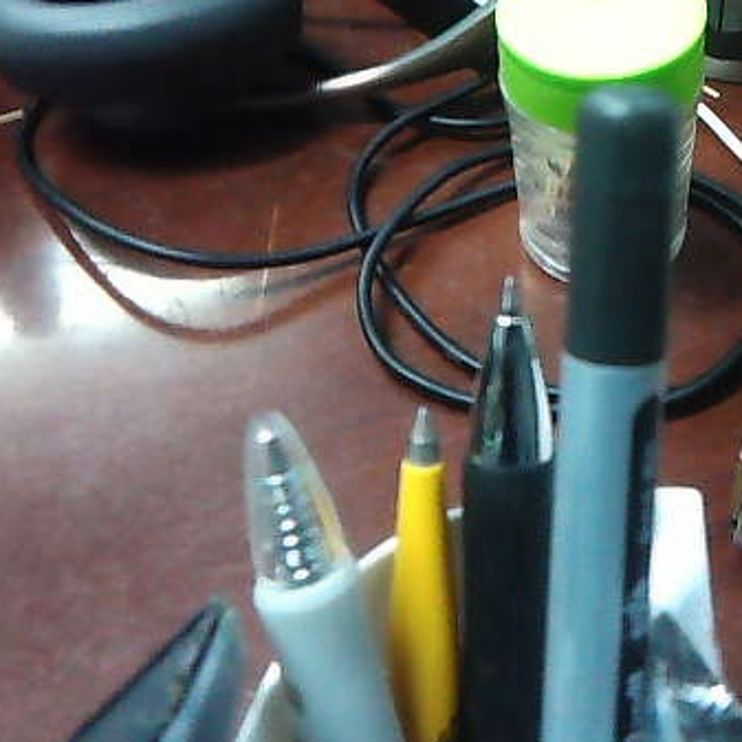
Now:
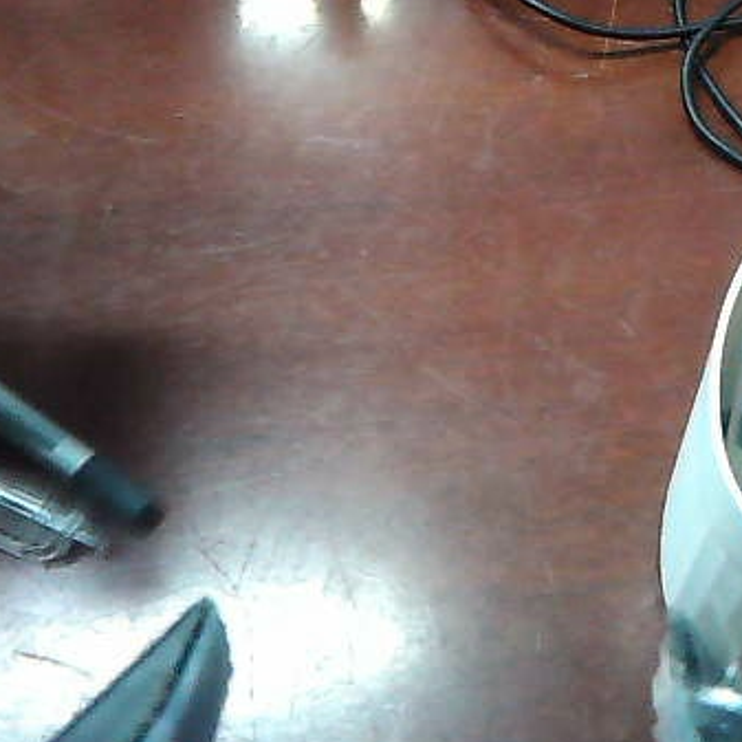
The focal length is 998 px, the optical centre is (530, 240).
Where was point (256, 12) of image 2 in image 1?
out of view
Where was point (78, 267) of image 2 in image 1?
out of view
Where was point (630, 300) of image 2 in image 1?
hidden
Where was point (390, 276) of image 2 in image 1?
out of view
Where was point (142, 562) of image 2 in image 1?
out of view
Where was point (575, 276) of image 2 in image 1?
hidden
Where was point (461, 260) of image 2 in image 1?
[36, 656]
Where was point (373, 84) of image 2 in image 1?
out of view
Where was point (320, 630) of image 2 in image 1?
out of view
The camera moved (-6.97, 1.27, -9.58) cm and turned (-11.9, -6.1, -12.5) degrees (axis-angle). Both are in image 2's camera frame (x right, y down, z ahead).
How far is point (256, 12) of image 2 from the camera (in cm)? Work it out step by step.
Match in image 1: out of view, so can't triangulate
Estimated depth ≈ 39.3 cm
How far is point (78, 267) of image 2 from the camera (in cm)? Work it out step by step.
Match in image 1: out of view, so can't triangulate
Estimated depth ≈ 32.8 cm
